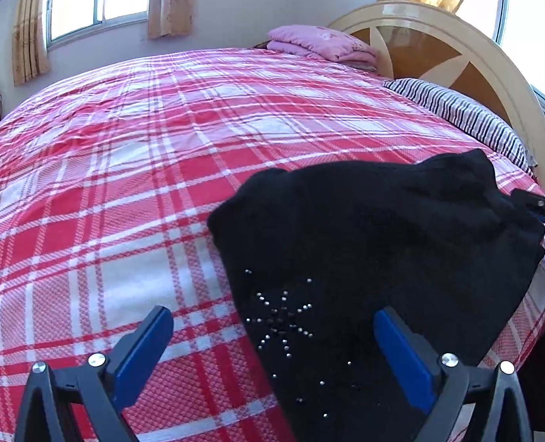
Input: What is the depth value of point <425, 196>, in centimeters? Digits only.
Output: 14.7
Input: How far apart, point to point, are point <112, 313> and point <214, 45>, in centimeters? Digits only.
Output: 228.5
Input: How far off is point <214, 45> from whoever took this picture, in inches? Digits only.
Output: 65.9
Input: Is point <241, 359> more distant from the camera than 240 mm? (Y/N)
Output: N.
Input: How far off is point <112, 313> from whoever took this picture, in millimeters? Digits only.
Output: 105
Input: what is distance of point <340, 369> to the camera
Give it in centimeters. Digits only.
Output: 9.0
